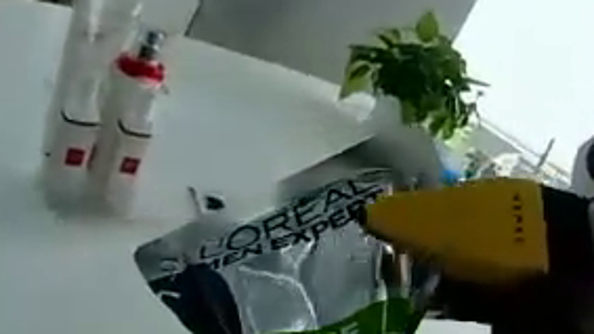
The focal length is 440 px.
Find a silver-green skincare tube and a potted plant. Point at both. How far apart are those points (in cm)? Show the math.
Silver-green skincare tube: at (309, 280), depth ≈ 10.6 cm
Potted plant: at (418, 76), depth ≈ 112.8 cm
Gap across the image ≈ 38.4 cm
Depth gap = 112.8 − 10.6 = 102.2 cm
Distance = √(gap across the image² + depth gap²) = √(38.4² + 102.2²) = 109.2 cm
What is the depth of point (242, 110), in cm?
82.8
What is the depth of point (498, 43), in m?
2.409
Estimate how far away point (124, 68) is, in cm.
33.0
